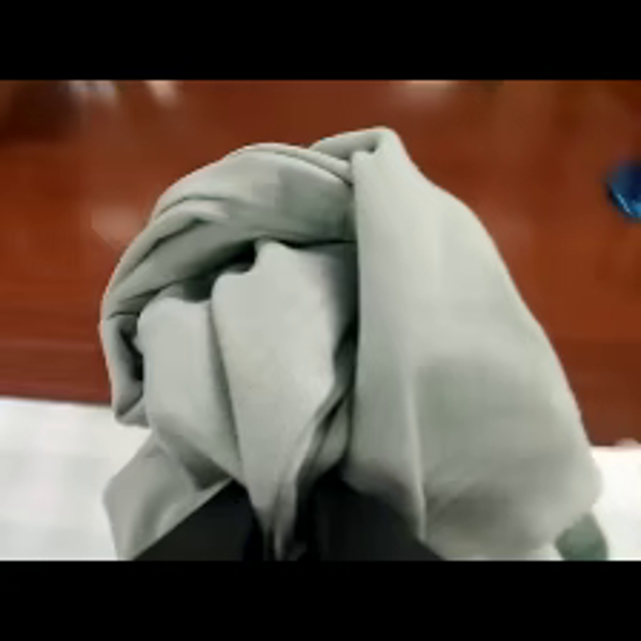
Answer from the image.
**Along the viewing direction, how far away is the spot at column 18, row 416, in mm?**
707 mm

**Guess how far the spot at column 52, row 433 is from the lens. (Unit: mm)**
692 mm

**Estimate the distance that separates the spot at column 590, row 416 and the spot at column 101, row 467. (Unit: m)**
0.501 m

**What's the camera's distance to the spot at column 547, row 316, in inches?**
29.3 in

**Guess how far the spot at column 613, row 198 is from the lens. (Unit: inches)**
33.0 in

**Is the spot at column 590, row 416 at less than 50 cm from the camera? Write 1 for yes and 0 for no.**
0

